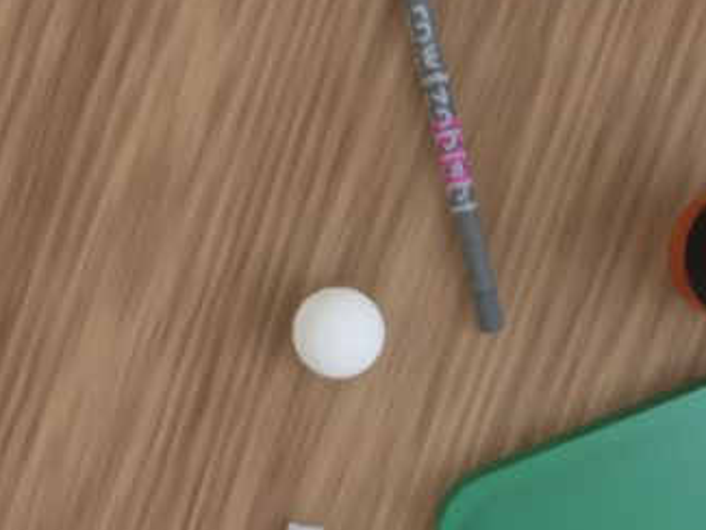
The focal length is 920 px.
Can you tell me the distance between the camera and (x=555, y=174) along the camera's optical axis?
32.7cm

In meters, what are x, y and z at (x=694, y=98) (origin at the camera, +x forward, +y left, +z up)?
(0.329, -0.123, 0.060)

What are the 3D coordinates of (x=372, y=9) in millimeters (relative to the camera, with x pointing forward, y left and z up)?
(321, -7, 85)

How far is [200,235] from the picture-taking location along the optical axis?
320 millimetres

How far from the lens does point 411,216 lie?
324 millimetres

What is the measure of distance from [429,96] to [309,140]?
43 mm

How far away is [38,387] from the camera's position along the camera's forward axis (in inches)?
12.56

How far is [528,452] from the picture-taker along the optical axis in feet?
1.057

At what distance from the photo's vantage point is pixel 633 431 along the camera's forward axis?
0.318 meters

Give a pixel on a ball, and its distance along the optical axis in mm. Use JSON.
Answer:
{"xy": [337, 333], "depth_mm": 294}

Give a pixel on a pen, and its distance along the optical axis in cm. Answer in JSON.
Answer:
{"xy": [446, 129], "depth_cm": 31.5}

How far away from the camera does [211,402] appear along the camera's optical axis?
32.2cm

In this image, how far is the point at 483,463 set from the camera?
0.328 meters
